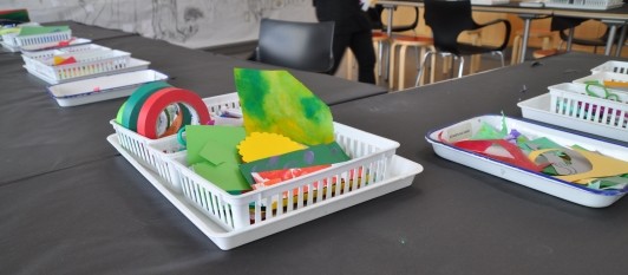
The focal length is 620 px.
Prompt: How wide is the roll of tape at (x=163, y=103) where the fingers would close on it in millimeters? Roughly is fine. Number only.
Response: 111

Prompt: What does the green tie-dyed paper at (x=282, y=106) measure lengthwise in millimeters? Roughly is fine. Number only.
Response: 185

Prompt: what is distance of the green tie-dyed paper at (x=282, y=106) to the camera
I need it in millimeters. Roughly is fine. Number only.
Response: 1010

